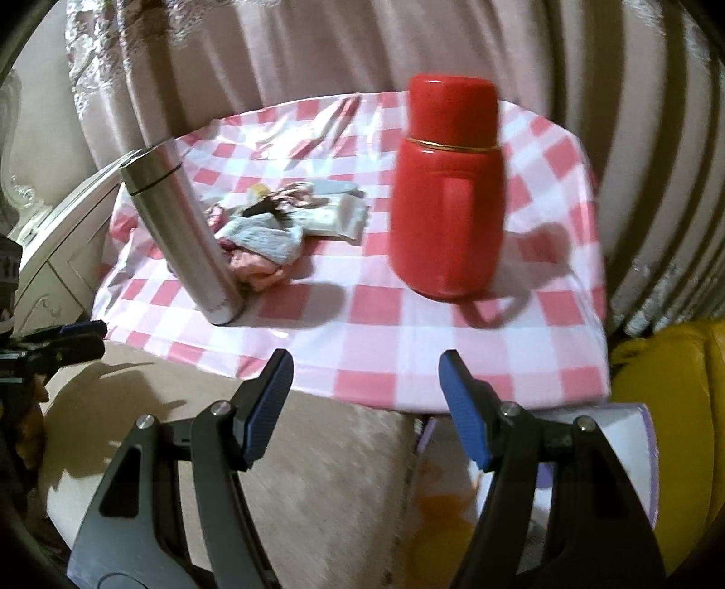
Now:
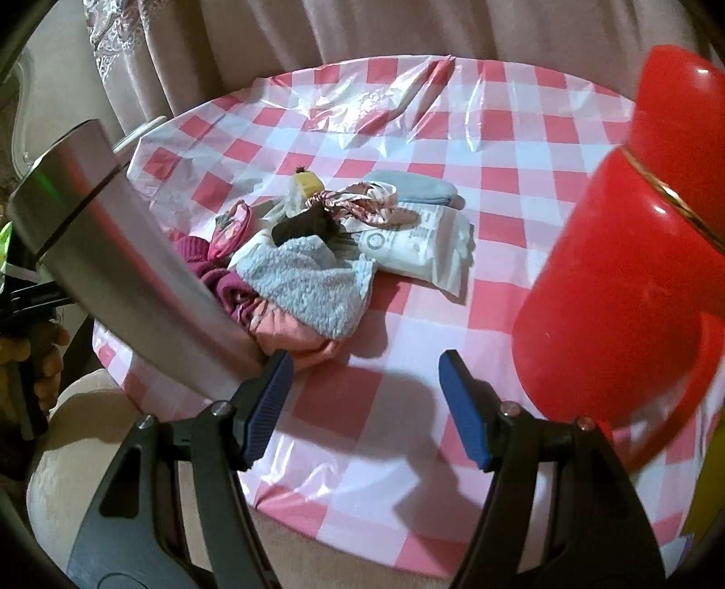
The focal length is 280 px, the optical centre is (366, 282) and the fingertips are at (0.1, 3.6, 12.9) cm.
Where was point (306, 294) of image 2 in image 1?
[264, 238]
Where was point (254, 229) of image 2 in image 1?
[227, 221]
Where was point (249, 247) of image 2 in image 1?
[227, 225]
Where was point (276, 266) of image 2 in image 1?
[246, 225]
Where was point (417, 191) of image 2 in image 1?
[331, 189]
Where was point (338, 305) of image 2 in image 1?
[283, 243]
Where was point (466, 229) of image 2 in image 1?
[362, 207]
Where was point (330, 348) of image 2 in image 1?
[279, 272]
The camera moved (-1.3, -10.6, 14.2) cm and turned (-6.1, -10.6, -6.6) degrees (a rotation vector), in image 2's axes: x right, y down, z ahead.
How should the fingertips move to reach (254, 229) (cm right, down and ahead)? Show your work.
In image 1: (227, 221)
Lens distortion: too large to triangulate
Depth ~ 27.3 cm
Right of the camera ~ -11.7 cm
Down from the camera ~ -5.5 cm
From the fingertips = (right, down, depth) - fingertips = (-11.7, -5.5, 27.3) - (0.1, 3.6, 12.9) = (-11.8, -9.1, 14.4) cm
Would the fingertips close on that exact spot? no
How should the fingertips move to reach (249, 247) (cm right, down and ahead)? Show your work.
In image 1: (227, 225)
Lens distortion: too large to triangulate
Depth ~ 25.3 cm
Right of the camera ~ -11.3 cm
Down from the camera ~ -3.4 cm
From the fingertips = (right, down, depth) - fingertips = (-11.3, -3.4, 25.3) - (0.1, 3.6, 12.9) = (-11.4, -7.0, 12.4) cm
Would the fingertips close on that exact spot? no
